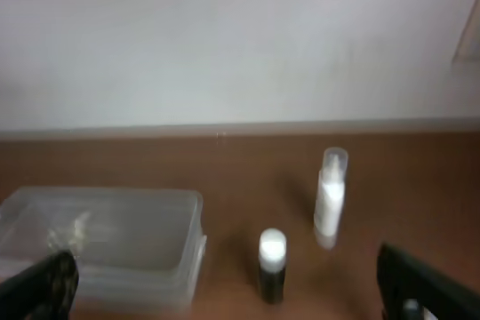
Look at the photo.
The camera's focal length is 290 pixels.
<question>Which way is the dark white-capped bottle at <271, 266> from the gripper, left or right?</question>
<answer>right</answer>
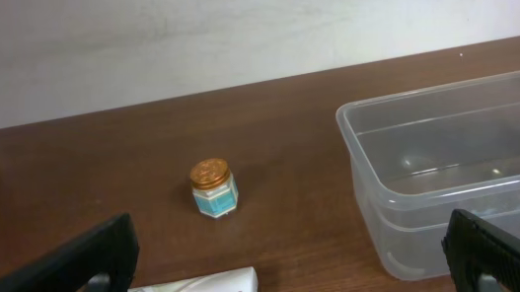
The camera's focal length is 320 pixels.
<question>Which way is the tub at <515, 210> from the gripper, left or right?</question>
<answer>right</answer>
